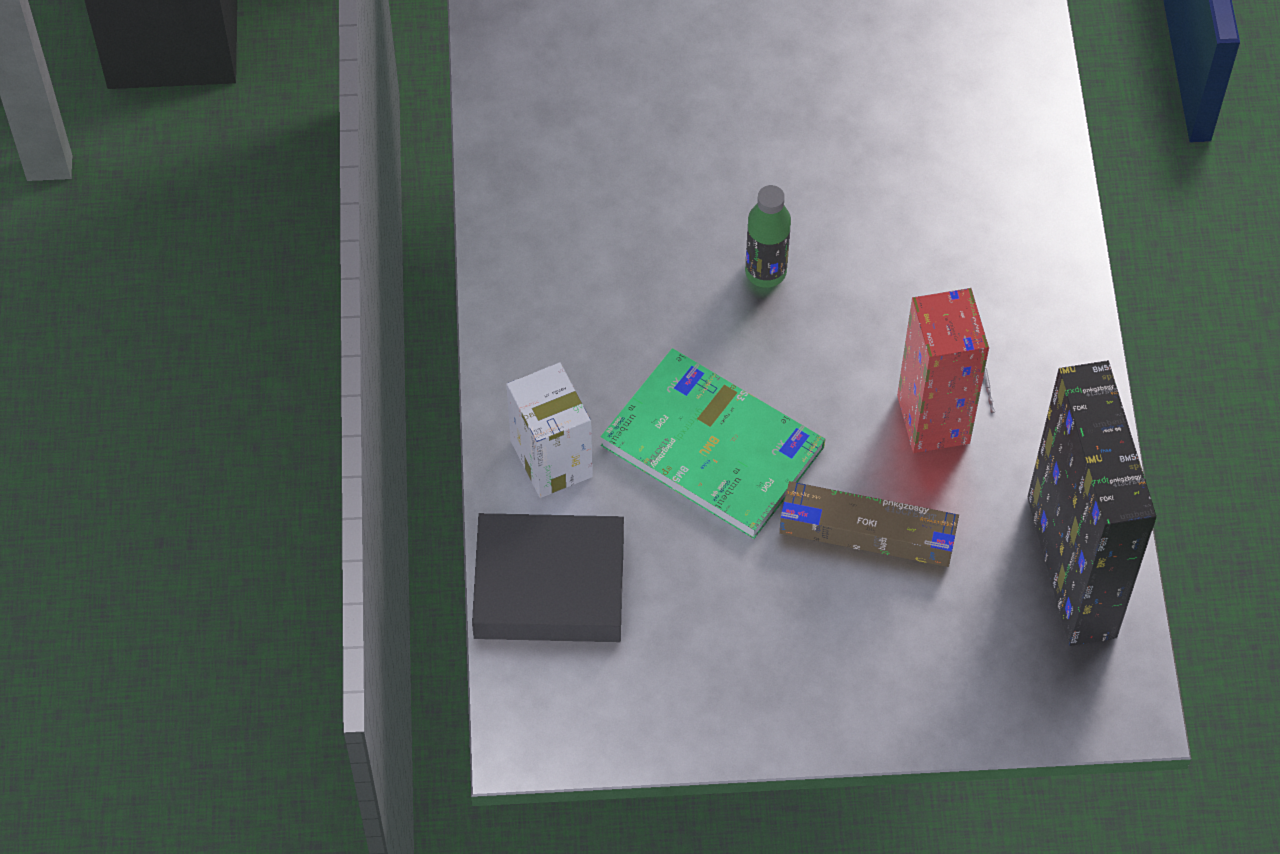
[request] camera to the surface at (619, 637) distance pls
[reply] approx. 3.14 metres
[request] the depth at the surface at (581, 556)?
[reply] approx. 3.16 metres
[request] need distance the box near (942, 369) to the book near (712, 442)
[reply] approx. 0.29 metres
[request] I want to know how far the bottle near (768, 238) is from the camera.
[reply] approx. 3.29 metres
